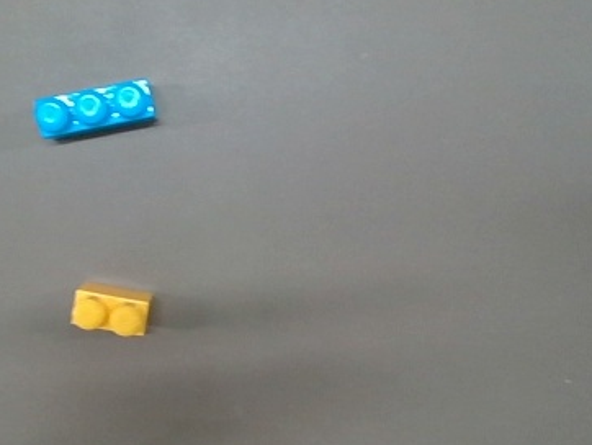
- Would the yellow block at (103,306) mostly fit inside a crop of the image's right half?
- no
- Which image half, right or left, should the arm drop a lid in so it is on the other side from the yellow block at (103,306)?
- right
